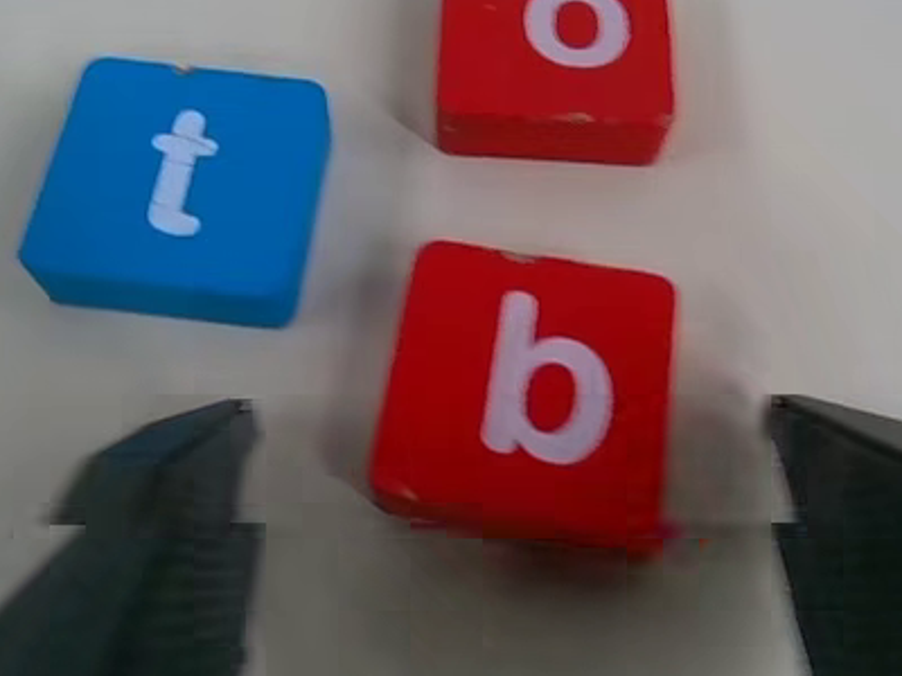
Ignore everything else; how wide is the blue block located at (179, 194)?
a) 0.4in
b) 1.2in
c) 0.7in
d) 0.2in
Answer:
b
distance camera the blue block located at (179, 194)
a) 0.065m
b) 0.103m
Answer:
b
